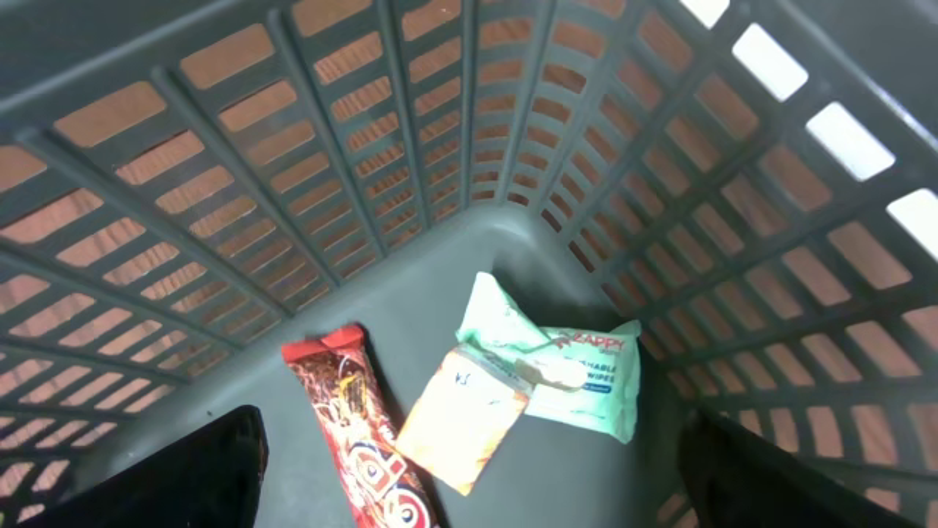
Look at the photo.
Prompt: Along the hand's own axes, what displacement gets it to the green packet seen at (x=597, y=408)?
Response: 77 millimeters right; 136 millimeters down; 153 millimeters forward

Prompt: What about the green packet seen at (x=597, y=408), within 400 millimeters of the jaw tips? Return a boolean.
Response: True

